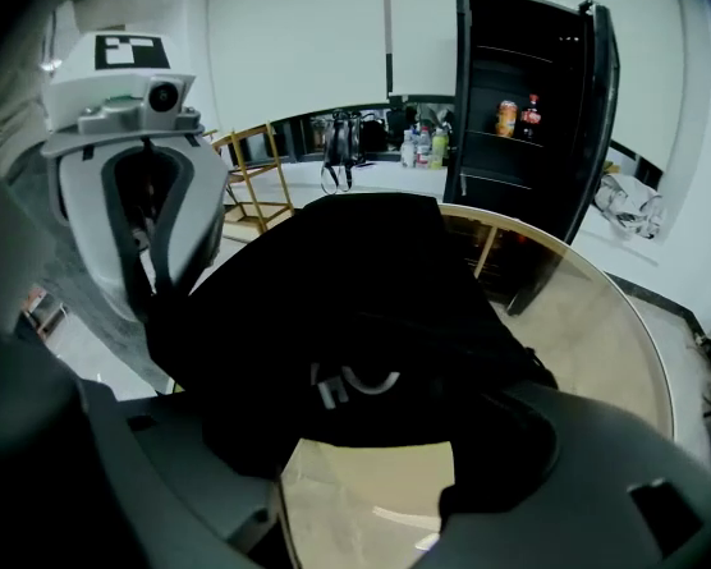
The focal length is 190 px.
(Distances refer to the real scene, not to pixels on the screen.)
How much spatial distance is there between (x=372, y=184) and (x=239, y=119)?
140.6cm

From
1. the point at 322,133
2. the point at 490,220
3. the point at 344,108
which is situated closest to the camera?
the point at 490,220

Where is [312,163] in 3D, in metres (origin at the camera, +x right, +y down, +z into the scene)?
(-0.311, -0.834, 1.186)

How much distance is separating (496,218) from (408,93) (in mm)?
966

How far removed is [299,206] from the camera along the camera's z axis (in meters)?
1.29

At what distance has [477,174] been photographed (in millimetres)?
516

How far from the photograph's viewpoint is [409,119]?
90.7 cm

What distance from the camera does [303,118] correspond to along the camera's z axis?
114.9 centimetres

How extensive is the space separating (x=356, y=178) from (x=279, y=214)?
56.2 cm

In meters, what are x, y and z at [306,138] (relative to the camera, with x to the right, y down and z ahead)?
(-0.407, -1.126, 1.263)

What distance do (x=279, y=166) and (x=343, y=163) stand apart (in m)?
0.40

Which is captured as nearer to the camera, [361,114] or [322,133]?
[361,114]

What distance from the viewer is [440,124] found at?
83.2 cm

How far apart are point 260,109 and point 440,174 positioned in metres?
1.45

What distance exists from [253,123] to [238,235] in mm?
954

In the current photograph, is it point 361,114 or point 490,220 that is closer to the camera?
point 490,220

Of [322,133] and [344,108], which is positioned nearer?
[344,108]

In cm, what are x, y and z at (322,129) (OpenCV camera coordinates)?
(-26.3, -113.0, 117.3)

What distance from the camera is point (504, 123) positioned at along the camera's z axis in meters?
0.38

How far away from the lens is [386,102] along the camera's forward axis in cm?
81.0

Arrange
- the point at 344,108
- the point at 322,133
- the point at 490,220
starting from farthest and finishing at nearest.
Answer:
the point at 322,133 > the point at 344,108 > the point at 490,220

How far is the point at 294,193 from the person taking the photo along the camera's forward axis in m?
1.25

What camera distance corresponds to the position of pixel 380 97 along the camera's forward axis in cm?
80.9
